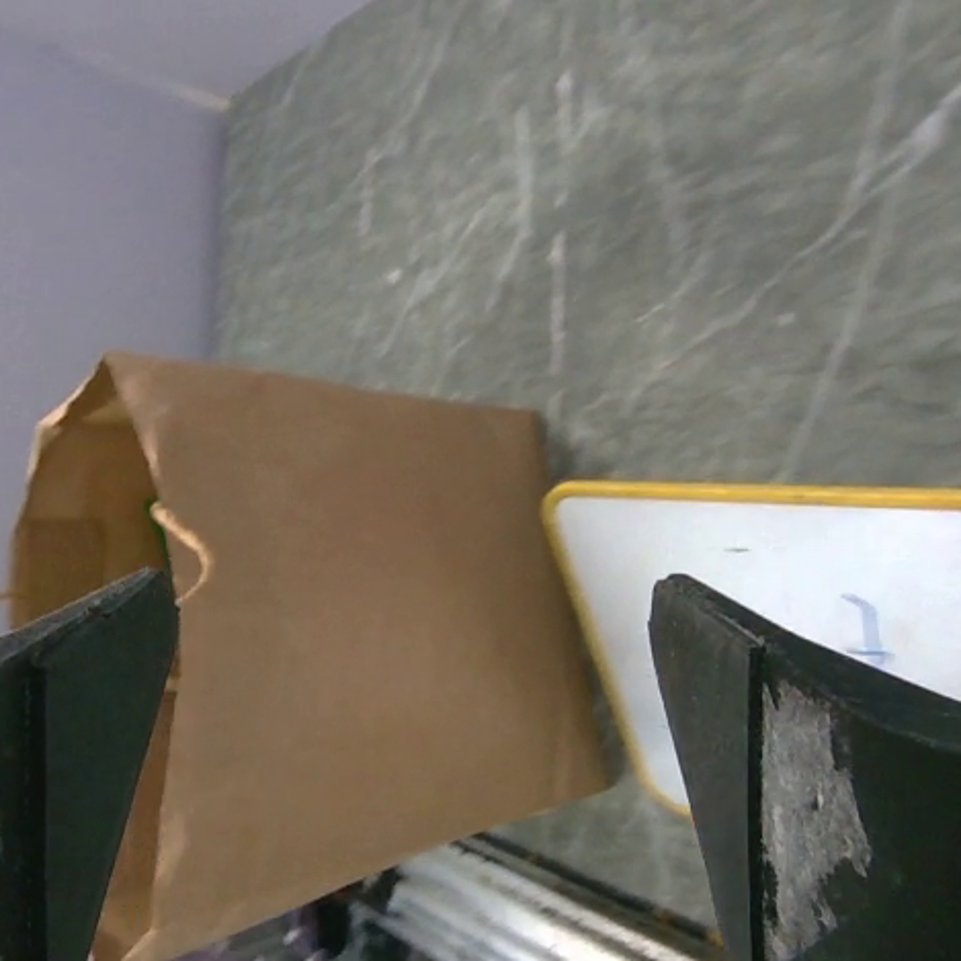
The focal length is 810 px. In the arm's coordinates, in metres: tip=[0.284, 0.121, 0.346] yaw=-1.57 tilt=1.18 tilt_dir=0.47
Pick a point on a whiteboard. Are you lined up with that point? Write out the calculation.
Whiteboard: at (949, 589)
Spot straight below the gripper: (859, 568)
Error right in the image ≈ 0.028 m
Error up in the image ≈ -0.006 m
Image right, in the arm's axes = (cos(yaw), sin(yaw)) = (cos(-1.57), sin(-1.57)) = (0.001, -1.000)
Image up, in the arm's axes = (-sin(yaw), cos(yaw)) = (1.000, 0.001)
Move = error right · image right + error up · image up = 0.028 · (0.001, -1.000) + (-0.006) · (1.000, 0.001) = (-0.006, -0.028) m
New position = tip + move = (0.284, 0.121) + (-0.006, -0.028) = (0.278, 0.093) m
Length of the move = √((-0.006)² + (-0.028)²) = 0.029 m
Lined up (within 0.02 m)? 0.029 ≥ 0.02, so no
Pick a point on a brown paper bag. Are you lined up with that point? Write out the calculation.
Brown paper bag: at (375, 701)
Spot straight below the gripper: (859, 568)
Error right in the image ≈ -0.183 m
Error up in the image ≈ -0.063 m
Image right, in the arm's axes = (cos(yaw), sin(yaw)) = (cos(-1.57), sin(-1.57)) = (0.001, -1.000)
Image up, in the arm's axes = (-sin(yaw), cos(yaw)) = (1.000, 0.001)
Move = error right · image right + error up · image up = -0.183 · (0.001, -1.000) + (-0.063) · (1.000, 0.001) = (-0.063, 0.183) m
New position = tip + move = (0.284, 0.121) + (-0.063, 0.183) = (0.221, 0.304) m
Length of the move = √((-0.063)² + 0.183²) = 0.194 m
Lined up (within 0.02 m)? 0.194 ≥ 0.02, so no
